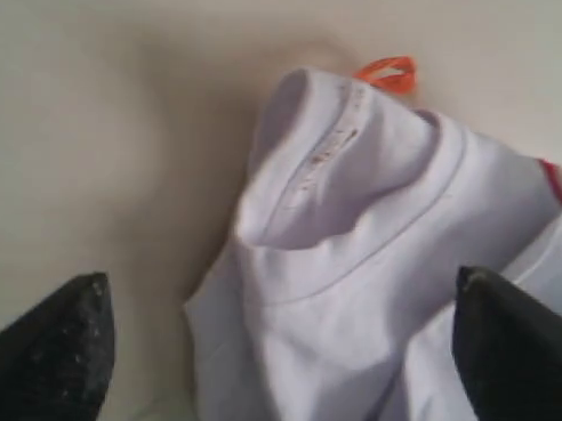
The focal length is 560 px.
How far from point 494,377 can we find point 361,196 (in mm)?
110

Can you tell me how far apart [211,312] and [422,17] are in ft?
0.615

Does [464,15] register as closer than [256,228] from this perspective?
No

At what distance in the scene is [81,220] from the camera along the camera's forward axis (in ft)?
0.522

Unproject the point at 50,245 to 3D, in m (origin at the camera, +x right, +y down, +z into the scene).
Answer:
(-0.062, 0.009, 0.153)

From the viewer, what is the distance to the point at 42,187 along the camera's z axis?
151 millimetres

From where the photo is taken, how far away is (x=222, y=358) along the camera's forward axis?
0.185 metres

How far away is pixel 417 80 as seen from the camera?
10.93 inches

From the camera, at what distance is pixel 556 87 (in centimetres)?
39.6

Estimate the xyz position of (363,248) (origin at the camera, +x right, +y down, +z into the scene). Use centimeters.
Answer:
(3.0, 1.3, 20.3)

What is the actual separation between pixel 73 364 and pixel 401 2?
0.230 metres

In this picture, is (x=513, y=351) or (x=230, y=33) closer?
(x=513, y=351)

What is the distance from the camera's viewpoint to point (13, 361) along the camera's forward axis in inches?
3.31

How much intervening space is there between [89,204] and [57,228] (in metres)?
0.011

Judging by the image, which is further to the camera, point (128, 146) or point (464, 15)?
point (464, 15)

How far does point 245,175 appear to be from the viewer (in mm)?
201

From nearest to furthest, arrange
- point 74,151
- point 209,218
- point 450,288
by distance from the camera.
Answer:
point 74,151 < point 209,218 < point 450,288

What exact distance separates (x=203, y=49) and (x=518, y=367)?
13.8 cm

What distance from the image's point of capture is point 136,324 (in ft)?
0.564

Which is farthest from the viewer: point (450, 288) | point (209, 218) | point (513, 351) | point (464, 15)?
point (464, 15)

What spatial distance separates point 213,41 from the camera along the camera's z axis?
0.621 feet

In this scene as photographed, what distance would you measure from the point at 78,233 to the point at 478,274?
106 millimetres

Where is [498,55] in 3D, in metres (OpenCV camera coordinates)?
(0.132, -0.094, 0.337)
